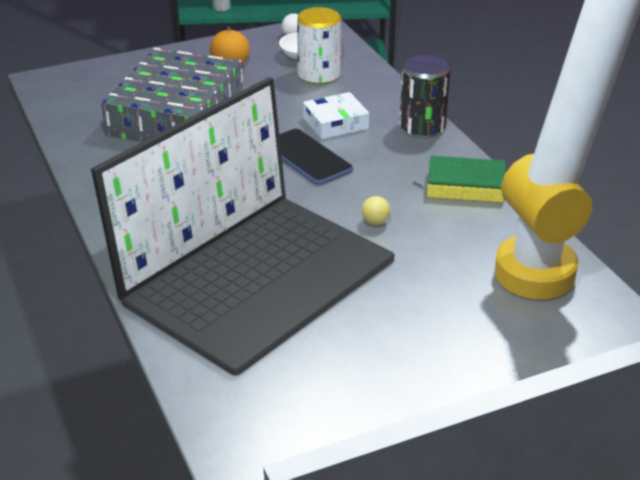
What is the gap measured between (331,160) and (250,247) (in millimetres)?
253

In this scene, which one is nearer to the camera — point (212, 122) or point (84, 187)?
point (212, 122)

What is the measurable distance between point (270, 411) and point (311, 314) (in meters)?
0.16

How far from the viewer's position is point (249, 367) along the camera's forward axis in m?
1.29

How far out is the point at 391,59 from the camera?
3.40 metres

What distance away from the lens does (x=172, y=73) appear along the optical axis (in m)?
1.77

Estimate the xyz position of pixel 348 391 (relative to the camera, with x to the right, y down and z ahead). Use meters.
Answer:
(0.033, 0.174, 1.266)

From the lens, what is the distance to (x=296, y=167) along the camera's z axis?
1642 millimetres

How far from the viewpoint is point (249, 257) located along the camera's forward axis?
1452mm

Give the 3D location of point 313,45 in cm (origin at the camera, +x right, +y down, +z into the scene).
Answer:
(-1.1, -32.3, 182.5)

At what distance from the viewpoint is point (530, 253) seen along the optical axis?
1.39m

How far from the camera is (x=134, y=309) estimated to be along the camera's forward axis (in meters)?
1.37

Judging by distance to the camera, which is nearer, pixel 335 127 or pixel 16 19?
pixel 335 127

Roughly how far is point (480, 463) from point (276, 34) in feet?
4.21

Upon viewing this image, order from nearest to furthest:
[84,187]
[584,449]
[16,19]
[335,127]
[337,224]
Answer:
[584,449] → [337,224] → [84,187] → [335,127] → [16,19]

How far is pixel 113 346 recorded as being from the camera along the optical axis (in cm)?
241.0

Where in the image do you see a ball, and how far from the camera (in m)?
(375,210), 1.508 m

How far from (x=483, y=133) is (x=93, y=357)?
1.35 metres

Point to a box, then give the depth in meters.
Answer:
(168,92), 1.721 meters
